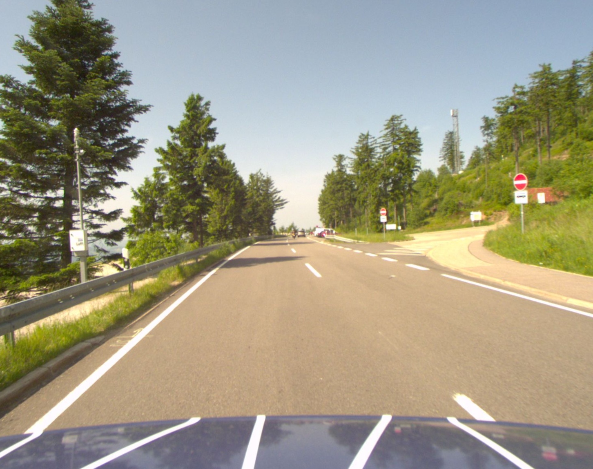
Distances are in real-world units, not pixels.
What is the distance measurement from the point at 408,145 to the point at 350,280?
244 ft

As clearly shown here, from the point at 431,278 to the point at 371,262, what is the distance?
4866 millimetres

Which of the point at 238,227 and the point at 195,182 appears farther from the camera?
the point at 238,227

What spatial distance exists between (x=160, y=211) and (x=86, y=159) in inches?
509

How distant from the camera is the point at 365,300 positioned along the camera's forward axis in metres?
8.41

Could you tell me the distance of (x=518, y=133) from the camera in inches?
2675

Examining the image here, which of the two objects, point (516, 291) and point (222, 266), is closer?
point (516, 291)

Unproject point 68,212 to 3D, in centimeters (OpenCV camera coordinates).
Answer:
(-882, -85, 1348)

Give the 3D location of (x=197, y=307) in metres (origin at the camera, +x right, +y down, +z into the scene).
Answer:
(-2.20, 1.57, 7.89)

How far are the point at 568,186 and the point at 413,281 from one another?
1514cm

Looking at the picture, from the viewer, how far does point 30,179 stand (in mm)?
11349

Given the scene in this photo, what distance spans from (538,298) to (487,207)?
6146 centimetres

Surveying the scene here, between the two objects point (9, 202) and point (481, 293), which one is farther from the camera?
point (9, 202)

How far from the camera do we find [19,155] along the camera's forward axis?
39.3ft

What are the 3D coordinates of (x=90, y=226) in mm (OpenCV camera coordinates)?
(-7812, -302, 13248)

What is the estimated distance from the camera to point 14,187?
40.5 feet

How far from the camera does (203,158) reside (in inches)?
1261

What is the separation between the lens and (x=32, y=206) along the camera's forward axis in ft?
48.1

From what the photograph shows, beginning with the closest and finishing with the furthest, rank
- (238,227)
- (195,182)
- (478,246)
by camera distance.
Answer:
1. (478,246)
2. (195,182)
3. (238,227)

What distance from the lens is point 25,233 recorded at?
14.0 metres

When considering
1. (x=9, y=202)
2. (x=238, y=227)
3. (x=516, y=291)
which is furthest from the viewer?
(x=238, y=227)

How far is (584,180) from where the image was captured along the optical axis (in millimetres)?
21362

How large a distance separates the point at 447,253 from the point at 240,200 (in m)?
37.2
